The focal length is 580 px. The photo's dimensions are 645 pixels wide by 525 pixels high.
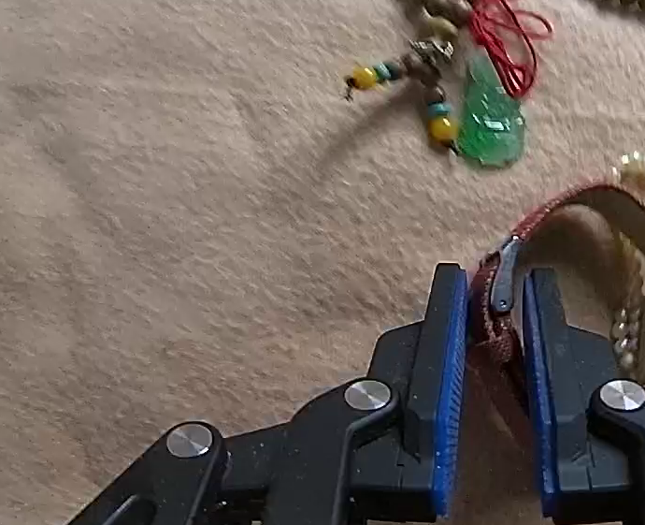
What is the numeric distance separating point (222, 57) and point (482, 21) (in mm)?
70

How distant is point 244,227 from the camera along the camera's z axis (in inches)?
5.51

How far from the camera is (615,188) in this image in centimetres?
12.0

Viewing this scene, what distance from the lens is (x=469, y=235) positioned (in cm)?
13.7

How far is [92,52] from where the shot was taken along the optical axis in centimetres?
14.7

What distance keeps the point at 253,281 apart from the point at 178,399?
36 millimetres

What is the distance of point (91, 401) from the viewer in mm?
138

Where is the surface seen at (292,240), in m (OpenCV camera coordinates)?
(-0.007, -0.005, 0.139)

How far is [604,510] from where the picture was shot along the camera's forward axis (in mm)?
67

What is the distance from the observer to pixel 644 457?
64 millimetres

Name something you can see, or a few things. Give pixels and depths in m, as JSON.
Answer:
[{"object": "ribbed tan fleece cloth", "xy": [67, 15], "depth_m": 0.148}, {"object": "green carved pendant", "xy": [488, 123], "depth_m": 0.137}]

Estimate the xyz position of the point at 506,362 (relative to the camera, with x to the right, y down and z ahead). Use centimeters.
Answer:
(3.8, 2.2, 11.8)

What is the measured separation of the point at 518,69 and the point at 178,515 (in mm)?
127

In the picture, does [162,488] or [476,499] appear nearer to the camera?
[162,488]

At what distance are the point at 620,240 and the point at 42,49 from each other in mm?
170

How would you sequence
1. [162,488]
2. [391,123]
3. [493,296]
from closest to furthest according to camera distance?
[162,488]
[493,296]
[391,123]

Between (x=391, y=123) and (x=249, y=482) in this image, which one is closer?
(x=249, y=482)

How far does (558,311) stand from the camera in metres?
0.099
